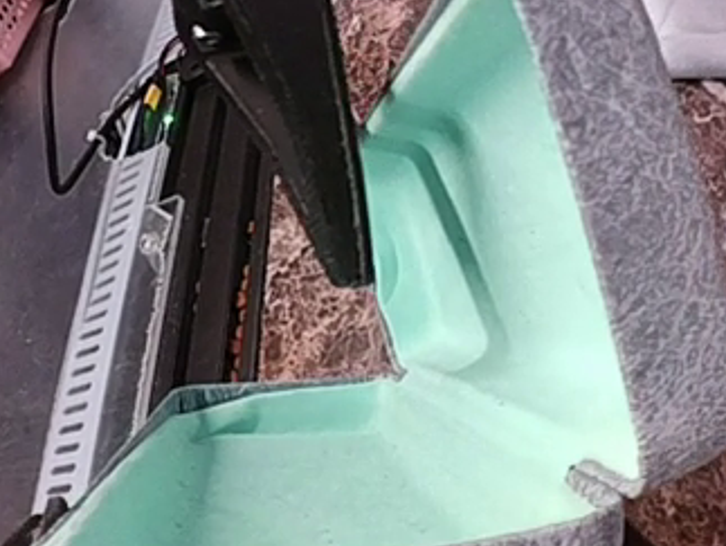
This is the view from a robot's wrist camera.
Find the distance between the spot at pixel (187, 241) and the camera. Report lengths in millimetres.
388 mm.
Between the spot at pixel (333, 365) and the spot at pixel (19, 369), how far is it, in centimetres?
20.9 cm.
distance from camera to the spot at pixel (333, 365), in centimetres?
29.7 cm.
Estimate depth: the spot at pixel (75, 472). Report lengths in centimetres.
33.4 cm.
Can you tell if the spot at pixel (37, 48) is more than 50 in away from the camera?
No.
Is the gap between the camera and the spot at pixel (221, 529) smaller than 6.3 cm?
No.
